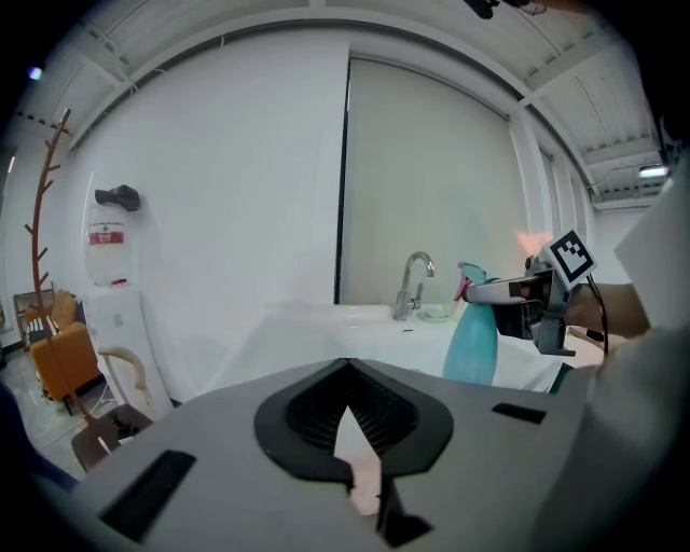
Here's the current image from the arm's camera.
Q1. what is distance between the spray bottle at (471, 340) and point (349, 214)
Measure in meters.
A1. 0.68 m.

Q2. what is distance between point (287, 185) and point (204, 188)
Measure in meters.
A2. 0.38 m.

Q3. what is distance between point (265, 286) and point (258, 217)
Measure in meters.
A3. 0.26 m.

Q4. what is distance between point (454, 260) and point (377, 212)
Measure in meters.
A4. 0.52 m.

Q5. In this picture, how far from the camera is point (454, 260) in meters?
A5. 0.82 m.

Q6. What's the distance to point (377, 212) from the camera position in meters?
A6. 0.75 m.

